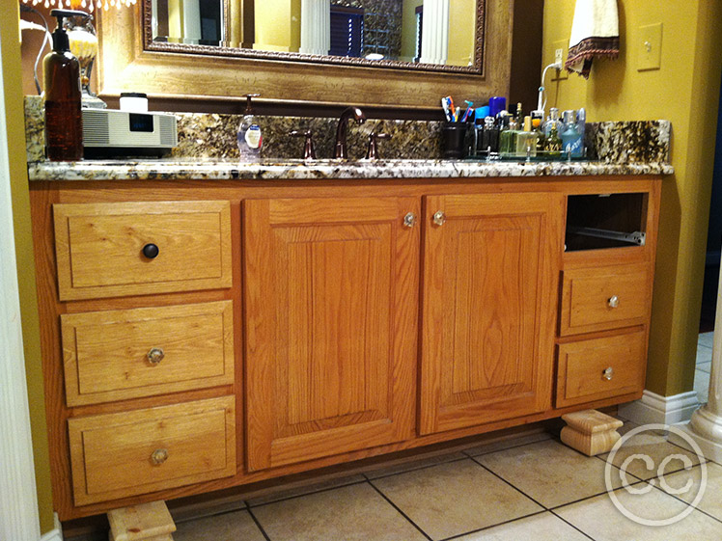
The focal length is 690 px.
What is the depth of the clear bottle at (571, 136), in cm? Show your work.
Opposite edges: (574, 109), (571, 158)
True span ≈ 16.4 cm
Apparent span = sqrt((574 - 571)^2 + (158 - 109)^2) = 49 px
Depth = focal length * true span / apparent span = 690 * 16.4 / 49 = 230.9 cm
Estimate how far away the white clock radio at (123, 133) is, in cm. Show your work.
Opposite edges: (82, 132), (177, 132)
True span ≈ 22.4 cm
Apparent span = 177 - 82 = 95 px
Depth = focal length * true span / apparent span = 690 * 22.4 / 95 = 162.7 cm
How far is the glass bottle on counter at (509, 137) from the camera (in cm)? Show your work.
Opposite edges: (510, 117), (506, 157)
True span ≈ 13.4 cm
Apparent span = sqrt((510 - 506)^2 + (157 - 117)^2) = 40 px
Depth = focal length * true span / apparent span = 690 * 13.4 / 40 = 231.2 cm
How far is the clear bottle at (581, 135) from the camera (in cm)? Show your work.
Opposite edges: (581, 107), (581, 157)
True span ≈ 16.7 cm
Apparent span = 157 - 107 = 50 px
Depth = focal length * true span / apparent span = 690 * 16.7 / 50 = 230.5 cm
